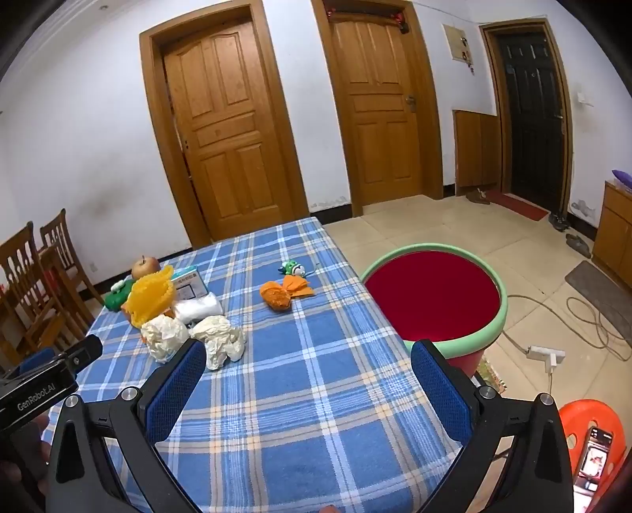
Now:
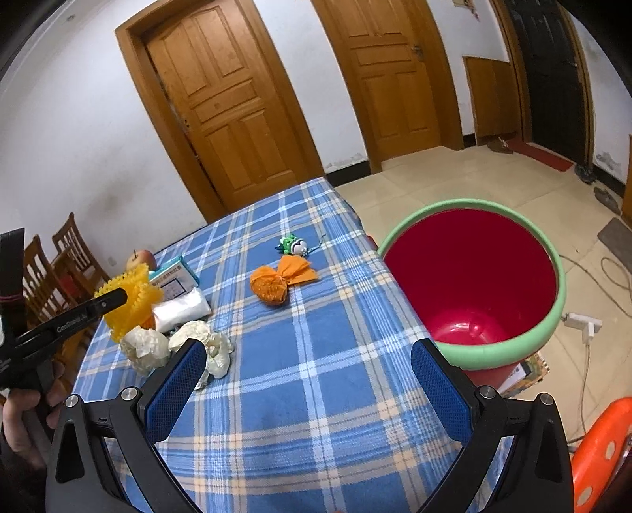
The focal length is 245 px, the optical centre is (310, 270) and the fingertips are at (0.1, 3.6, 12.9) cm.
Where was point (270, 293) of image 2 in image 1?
[279, 300]
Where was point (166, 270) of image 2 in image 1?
[182, 275]
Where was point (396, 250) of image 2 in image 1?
[372, 282]
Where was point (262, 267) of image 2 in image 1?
[270, 282]
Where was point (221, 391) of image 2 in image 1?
[237, 370]
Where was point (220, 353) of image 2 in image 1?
[238, 340]
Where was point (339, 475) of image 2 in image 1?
[336, 424]
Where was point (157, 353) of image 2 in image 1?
[180, 337]
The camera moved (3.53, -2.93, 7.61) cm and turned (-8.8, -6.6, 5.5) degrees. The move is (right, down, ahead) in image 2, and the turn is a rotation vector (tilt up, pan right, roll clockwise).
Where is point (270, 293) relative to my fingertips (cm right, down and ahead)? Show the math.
Same point in image 1: (279, 300)
Lens distortion: small
With the camera's turn undone = (279, 300) rotated by (8.8, 6.6, -5.5) degrees = (309, 264)
Disparity in x = 309 - 270 = 39 px
Pixels from centre = 309 - 310 = -1 px
Depth = (focal length * move right - pixels from centre * move ahead) / disparity = (245 * 3.53 - (-1) * 7.61) / 39 = (864.85 - (-7.61)) / 39 = 872.46 / 39 = 22.4 cm
Right of the camera = (x - centre x) * depth / focal length = (270 - 310) * 22.4 / 245 = -3.7 cm
Down from the camera = (y - centre y) * depth / focal length = (293 - 270) * 22.4 / 245 = 2.1 cm
From the fingertips = (right, down, depth) - fingertips = (-3.7, 2.1, 22.4) - (0.1, 3.6, 12.9) = (-3.8, -1.5, 9.5) cm
Would closing now pinch that exact spot? no
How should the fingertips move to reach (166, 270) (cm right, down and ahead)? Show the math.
Same point in image 1: (182, 275)
Lens distortion: too large to triangulate
Estimated depth ≈ 29.4 cm
Right of the camera ≈ -19.8 cm
Down from the camera ≈ 0.0 cm
From the fingertips = (right, down, depth) - fingertips = (-19.8, 0.0, 29.4) - (0.1, 3.6, 12.9) = (-19.9, -3.6, 16.5) cm
Would closing now pinch that exact spot? no
